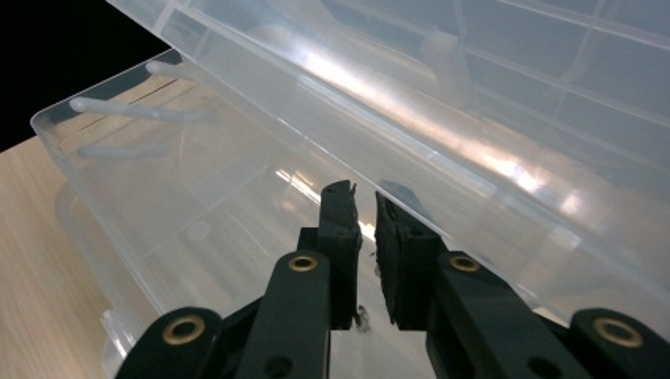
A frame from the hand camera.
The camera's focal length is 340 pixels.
Distance of the spot at pixel (92, 142) from the lens? No need to be exact.
Close to 45 cm.
Distance of the spot at pixel (199, 138) from the lens? No need to be exact.
Close to 45 cm.
Distance of the spot at pixel (160, 297) from the lens? No need to be exact.
Close to 32 cm.
Distance of the spot at pixel (16, 183) from the lens? No need to be exact.
Close to 41 cm.
Distance of the spot at pixel (307, 172) from the lens? No need to be exact.
Close to 41 cm.
Distance of the spot at pixel (70, 206) from the lens? No need to be exact.
Close to 39 cm.
